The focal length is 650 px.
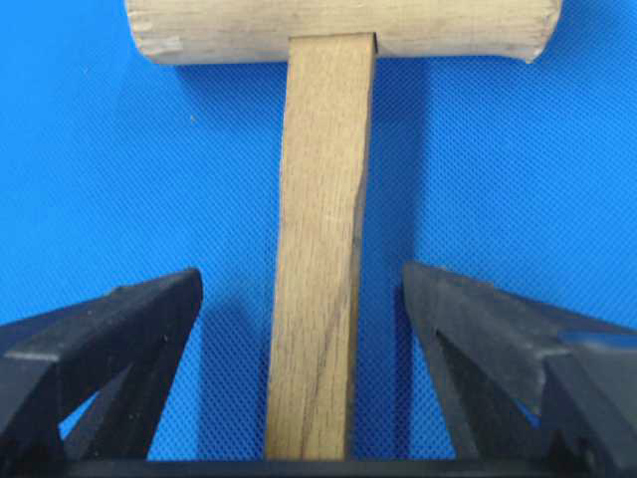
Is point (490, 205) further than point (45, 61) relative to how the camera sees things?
No

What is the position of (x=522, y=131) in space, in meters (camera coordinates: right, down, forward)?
(0.052, -0.029, 0.164)

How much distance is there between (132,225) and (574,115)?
0.12m

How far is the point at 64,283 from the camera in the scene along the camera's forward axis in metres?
0.16

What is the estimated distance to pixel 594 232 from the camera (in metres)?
0.15

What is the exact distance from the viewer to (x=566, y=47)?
0.561ft

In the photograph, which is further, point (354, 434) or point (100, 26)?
point (100, 26)

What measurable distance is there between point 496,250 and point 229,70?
3.46 inches

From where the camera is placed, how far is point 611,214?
5.95 inches

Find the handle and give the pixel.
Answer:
[318, 250]

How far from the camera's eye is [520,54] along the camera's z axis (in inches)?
5.87

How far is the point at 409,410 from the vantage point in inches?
5.49

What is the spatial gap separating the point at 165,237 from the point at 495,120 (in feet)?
0.29

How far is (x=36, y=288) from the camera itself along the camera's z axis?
16.5 cm

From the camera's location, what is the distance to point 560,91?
6.56 inches

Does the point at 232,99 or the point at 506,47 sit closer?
the point at 506,47

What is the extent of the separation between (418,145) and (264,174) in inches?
1.58

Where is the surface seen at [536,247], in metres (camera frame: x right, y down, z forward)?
(0.052, 0.000, 0.150)
